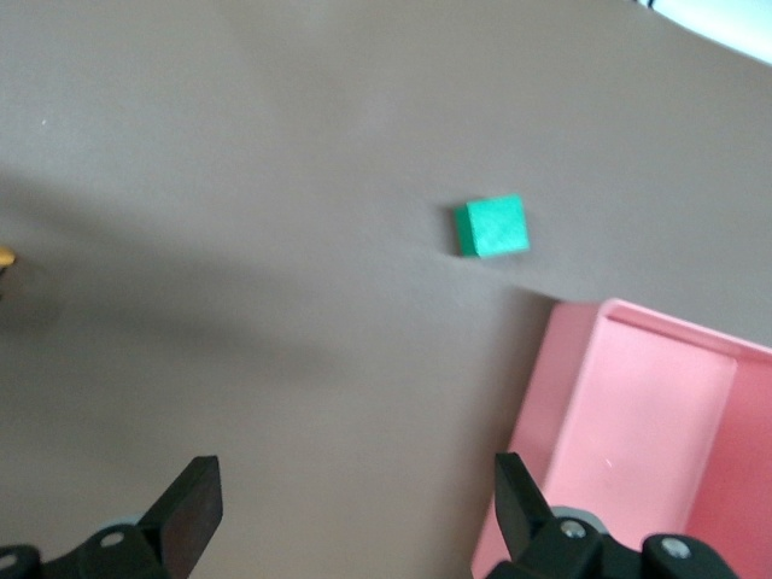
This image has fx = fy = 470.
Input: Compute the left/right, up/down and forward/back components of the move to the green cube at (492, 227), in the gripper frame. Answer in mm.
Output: right 105 millimetres / up 87 millimetres / forward 260 millimetres
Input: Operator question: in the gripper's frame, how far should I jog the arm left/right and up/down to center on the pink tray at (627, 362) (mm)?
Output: right 264 millimetres / down 52 millimetres
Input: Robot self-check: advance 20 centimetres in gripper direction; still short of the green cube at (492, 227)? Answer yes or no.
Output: yes
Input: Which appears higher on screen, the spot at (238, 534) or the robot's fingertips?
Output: the robot's fingertips
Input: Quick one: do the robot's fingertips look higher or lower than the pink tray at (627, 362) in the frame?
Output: lower
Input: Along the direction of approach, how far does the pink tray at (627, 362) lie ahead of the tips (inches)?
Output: 12.5 inches
